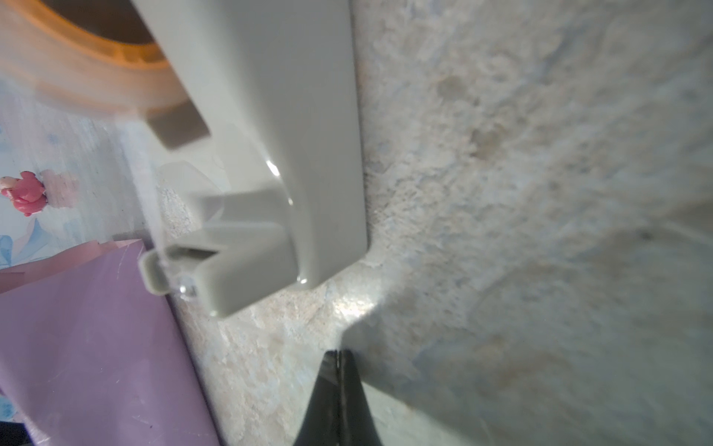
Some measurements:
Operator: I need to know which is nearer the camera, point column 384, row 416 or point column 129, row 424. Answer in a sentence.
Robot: The closer one is point column 384, row 416.
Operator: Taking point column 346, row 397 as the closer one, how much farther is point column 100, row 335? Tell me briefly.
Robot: Estimated 81 millimeters.
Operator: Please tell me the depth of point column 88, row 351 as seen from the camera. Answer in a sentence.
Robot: Its depth is about 146 millimeters.
